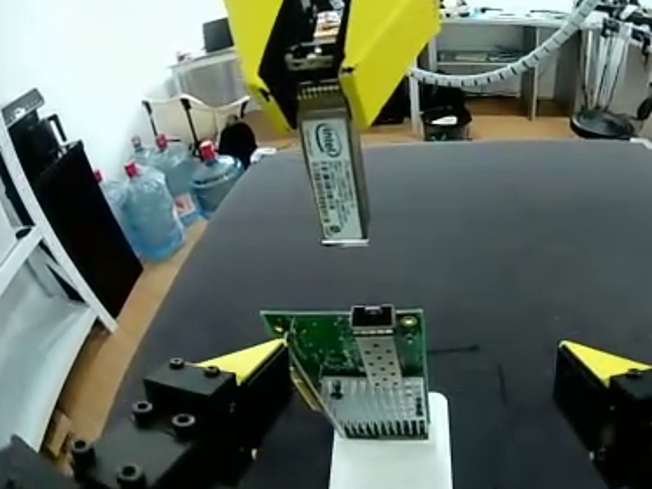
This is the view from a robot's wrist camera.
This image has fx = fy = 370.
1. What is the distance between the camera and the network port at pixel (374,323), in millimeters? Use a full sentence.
The distance from the camera to the network port at pixel (374,323) is 135 mm.
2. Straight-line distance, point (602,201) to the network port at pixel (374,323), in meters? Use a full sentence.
The network port at pixel (374,323) lies at a distance from point (602,201) of about 0.40 m.
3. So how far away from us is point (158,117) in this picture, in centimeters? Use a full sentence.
Point (158,117) has a depth from the camera of 193 cm.
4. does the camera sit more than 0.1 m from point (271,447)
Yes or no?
yes
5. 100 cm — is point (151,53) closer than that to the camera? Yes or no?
no
